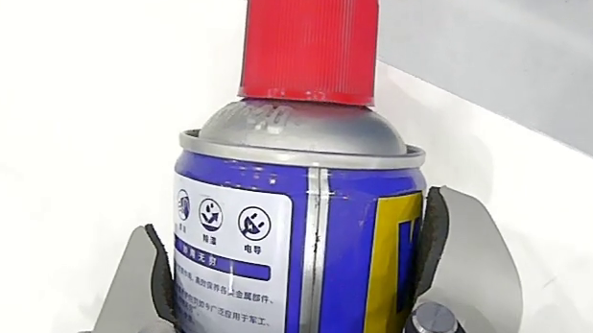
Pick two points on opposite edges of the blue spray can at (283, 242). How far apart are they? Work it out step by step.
Physical span ≈ 5.3 cm
Edge pixels: (173, 236), (414, 251)
Apparent span = √((414 − 173)² + (251 − 236)²) = 241 px
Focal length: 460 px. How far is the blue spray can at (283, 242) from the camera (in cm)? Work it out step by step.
Depth = focal length × physical span ÷ apparent span = 460 × 5.3 ÷ 241 = 10.1 cm
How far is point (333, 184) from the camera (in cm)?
9.1
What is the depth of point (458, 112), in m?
0.137
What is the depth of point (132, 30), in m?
0.154
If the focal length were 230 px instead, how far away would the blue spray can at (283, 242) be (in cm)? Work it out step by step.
Depth = focal length × physical span ÷ apparent span = 230 × 5.3 ÷ 241 = 5.1 cm
